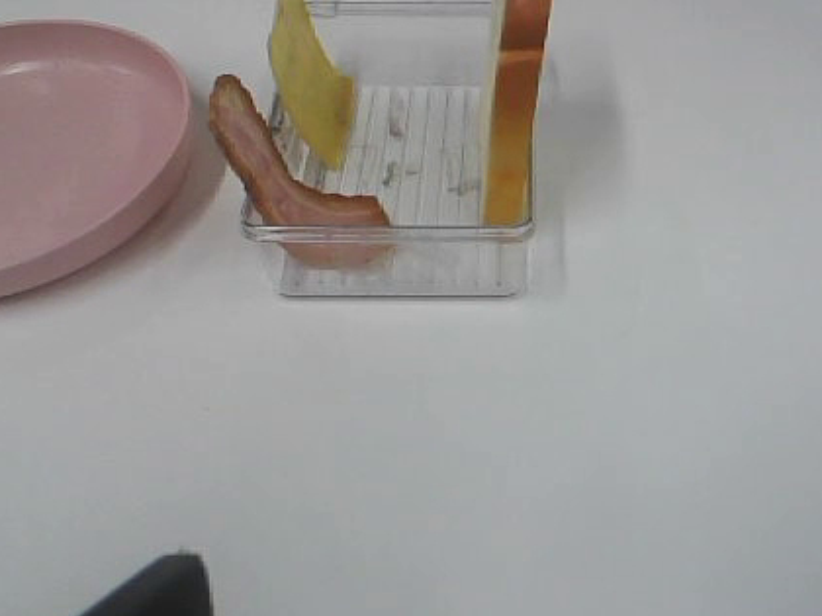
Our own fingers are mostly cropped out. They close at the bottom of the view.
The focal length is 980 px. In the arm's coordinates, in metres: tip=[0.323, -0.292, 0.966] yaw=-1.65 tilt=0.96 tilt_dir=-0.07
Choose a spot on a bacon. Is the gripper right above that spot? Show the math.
Bacon: at (280, 198)
Going straight down, the gripper lands: below the picture
Error right in the picture ≈ -0.106 m
Error up in the picture ≈ 0.270 m
Picture right, in the arm's axes = (cos(yaw), sin(yaw)) = (cos(-1.65), sin(-1.65)) = (-0.079, -0.997)
Picture up, in the arm's axes = (-sin(yaw), cos(yaw)) = (0.997, -0.079)
Move = error right × picture right + error up × picture up = -0.106 × (-0.079, -0.997) + 0.270 × (0.997, -0.079) = (0.278, 0.084) m
New position = tip + move = (0.323, -0.292) + (0.278, 0.084) = (0.601, -0.208) m
Distance to move = √(0.278² + 0.084²) = 0.290 m
Lined up (within 0.02 m)? 0.290 ≥ 0.02, so no
